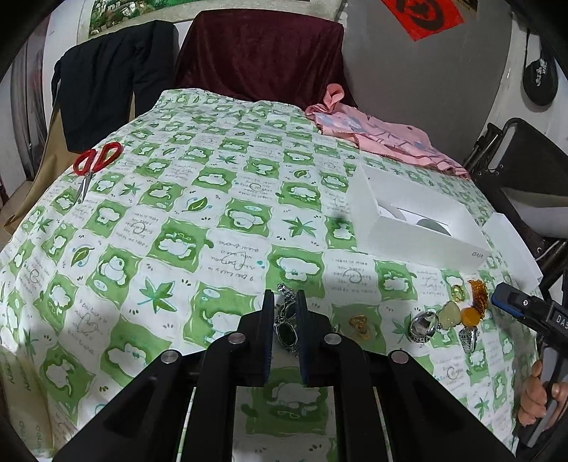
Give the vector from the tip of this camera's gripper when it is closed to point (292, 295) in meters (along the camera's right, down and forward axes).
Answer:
(0.005, 0.000, 0.010)

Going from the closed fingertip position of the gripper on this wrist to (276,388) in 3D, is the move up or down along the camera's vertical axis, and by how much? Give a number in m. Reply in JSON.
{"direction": "down", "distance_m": 0.049}

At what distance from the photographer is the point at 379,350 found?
131 millimetres

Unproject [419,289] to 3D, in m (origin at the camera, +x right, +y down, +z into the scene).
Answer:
(0.127, 0.044, 0.176)

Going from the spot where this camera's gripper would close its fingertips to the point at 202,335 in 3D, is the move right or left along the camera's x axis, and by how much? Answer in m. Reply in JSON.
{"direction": "left", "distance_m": 0.050}

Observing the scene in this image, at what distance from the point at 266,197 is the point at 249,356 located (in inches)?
6.94

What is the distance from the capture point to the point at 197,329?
11.9 centimetres

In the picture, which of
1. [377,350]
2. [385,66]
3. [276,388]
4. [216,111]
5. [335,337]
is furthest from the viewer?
[385,66]

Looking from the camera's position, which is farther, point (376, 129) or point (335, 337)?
point (376, 129)

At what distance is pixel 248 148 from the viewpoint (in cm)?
29.0

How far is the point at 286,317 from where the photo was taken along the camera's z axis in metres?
0.123

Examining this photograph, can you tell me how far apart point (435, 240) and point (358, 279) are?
89mm

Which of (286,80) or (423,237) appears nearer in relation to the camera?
(423,237)

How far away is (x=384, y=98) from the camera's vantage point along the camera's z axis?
2.050ft

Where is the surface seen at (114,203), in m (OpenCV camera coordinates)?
(-0.175, -0.040, 0.171)

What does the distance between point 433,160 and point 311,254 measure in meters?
0.511

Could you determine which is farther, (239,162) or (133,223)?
(239,162)

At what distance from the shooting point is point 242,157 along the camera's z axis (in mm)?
267

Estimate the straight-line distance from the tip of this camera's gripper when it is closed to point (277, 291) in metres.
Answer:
0.017

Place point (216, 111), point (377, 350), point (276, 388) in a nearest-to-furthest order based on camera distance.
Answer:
point (276, 388), point (377, 350), point (216, 111)

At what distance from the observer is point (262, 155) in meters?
0.281

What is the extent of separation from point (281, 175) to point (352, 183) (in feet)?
0.277

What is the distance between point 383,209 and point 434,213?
9.2 centimetres

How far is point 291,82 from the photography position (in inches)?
18.10

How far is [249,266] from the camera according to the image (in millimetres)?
160

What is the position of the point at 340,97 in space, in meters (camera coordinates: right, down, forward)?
(0.146, -0.378, 0.470)

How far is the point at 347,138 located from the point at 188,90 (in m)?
0.437
